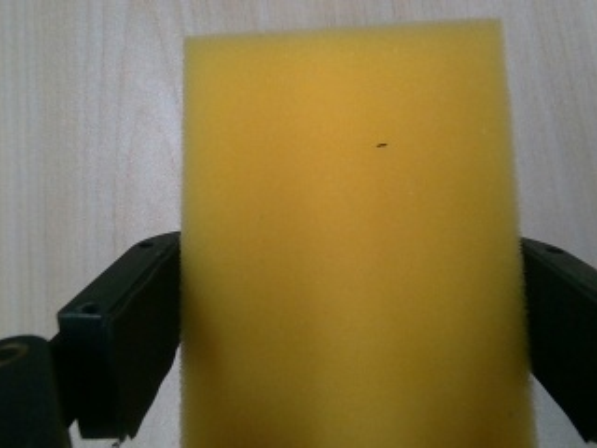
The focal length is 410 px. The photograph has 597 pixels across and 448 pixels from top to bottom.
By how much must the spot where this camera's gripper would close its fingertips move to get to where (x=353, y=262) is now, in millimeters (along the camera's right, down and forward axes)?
(0, 1, -38)

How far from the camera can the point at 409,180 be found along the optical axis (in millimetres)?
75

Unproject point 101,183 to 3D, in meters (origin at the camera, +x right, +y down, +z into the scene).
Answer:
(-0.060, -0.012, 0.125)

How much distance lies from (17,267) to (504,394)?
5.32 inches

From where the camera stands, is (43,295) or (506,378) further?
(43,295)

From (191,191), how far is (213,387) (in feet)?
0.12

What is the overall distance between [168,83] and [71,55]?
0.113ft

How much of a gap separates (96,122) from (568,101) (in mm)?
142

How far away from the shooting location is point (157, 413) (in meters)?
0.11

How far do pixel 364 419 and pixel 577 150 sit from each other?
0.316 ft

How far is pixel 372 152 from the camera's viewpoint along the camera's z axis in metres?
0.07

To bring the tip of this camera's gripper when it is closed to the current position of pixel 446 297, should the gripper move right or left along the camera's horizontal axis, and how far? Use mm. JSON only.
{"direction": "right", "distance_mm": 18}

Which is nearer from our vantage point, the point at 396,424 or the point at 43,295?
the point at 396,424

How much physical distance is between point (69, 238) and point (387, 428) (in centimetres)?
10.5

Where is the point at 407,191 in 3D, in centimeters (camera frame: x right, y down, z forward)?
(2.0, -0.6, 7.5)

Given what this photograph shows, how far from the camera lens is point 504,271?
7.7 cm

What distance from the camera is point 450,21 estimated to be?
0.12 m

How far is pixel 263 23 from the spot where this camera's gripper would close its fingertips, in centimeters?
7.3

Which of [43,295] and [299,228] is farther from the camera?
[43,295]

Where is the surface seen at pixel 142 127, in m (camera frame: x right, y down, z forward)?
(-0.048, -0.030, 0.126)

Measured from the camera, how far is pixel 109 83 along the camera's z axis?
0.421 feet

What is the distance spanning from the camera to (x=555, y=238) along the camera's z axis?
0.11m

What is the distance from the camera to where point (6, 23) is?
13.4cm

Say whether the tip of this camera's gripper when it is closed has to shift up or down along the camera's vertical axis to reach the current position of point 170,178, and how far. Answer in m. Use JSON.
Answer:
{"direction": "up", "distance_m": 0.020}

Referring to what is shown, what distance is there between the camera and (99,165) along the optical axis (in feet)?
0.41
